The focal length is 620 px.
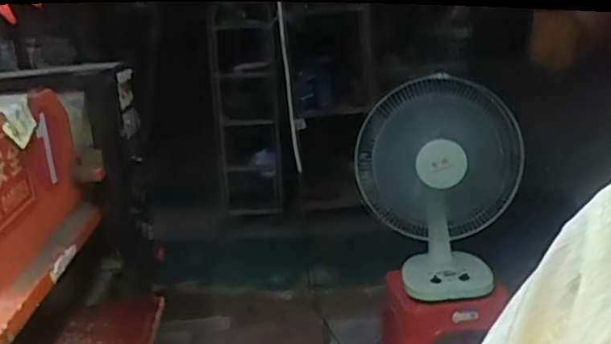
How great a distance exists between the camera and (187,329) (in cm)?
237.8

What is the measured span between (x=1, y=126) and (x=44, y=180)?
0.597ft

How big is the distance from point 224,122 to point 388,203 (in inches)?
45.31

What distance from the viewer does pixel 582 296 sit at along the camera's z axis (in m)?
0.24

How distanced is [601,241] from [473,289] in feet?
4.48

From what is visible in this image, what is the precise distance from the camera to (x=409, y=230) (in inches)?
61.82

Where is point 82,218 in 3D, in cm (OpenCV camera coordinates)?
(-38.6, 8.1, 106.6)

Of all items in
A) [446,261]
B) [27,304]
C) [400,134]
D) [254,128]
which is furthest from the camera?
[254,128]

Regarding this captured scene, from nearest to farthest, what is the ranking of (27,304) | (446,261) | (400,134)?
(27,304), (400,134), (446,261)

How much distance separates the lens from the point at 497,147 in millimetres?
1480

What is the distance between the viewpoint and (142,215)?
124.1 cm

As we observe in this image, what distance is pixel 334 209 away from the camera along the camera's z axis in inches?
117.25

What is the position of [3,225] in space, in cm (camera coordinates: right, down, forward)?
(-39.7, 7.0, 80.9)

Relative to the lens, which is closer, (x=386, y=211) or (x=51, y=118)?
(x=51, y=118)

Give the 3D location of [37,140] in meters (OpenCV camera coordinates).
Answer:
(-0.424, -0.050, 0.973)

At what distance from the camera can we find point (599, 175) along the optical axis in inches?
98.87

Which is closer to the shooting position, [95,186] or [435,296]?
[95,186]

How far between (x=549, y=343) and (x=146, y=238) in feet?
3.62

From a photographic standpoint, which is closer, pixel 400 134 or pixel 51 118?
pixel 51 118

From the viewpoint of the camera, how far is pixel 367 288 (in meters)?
2.68

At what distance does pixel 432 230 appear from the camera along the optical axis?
1.61 metres

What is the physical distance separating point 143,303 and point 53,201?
0.784ft

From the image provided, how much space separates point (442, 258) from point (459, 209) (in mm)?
238
